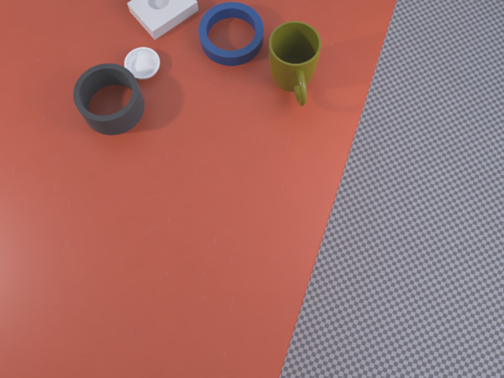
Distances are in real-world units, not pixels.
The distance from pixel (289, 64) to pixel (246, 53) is 4.1 in.
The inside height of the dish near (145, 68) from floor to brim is 0.4 in.
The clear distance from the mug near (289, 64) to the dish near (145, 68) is 6.6 in.
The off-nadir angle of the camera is 19 deg.
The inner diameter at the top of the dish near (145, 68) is 1.9 in.
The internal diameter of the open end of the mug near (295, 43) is 2.6 in.
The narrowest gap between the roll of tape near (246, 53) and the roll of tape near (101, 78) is 4.6 in.
